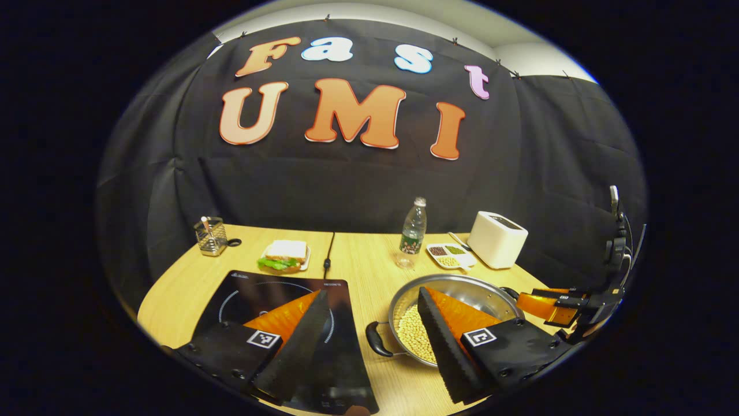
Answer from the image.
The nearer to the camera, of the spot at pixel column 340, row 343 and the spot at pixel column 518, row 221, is the spot at pixel column 340, row 343.
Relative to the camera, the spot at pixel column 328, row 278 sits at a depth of forty-three centimetres.
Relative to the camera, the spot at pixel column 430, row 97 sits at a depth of sixty centimetres.
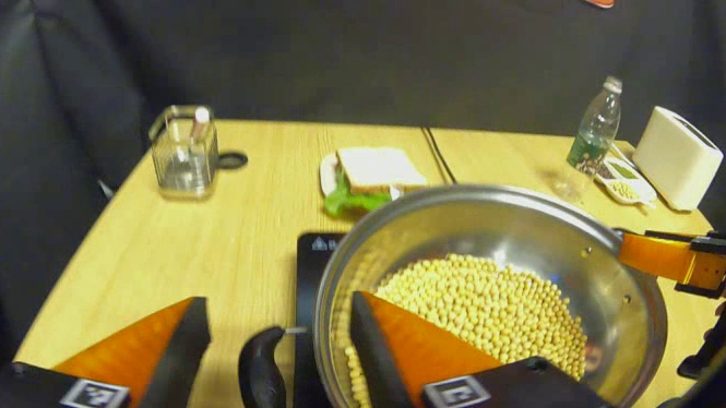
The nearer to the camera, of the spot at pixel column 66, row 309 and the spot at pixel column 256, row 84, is the spot at pixel column 66, row 309.
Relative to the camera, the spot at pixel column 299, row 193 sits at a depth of forty-six centimetres.
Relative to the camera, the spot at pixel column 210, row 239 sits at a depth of thirty-five centimetres.
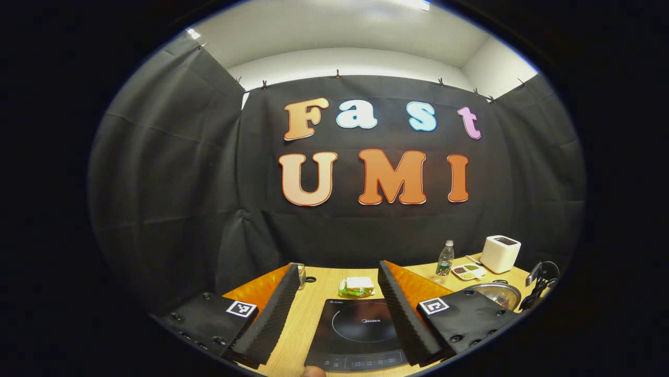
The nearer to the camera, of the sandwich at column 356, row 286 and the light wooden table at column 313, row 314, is the light wooden table.
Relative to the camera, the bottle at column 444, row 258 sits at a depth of fifty centimetres.
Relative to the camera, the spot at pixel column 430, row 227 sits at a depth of seventy-three centimetres.
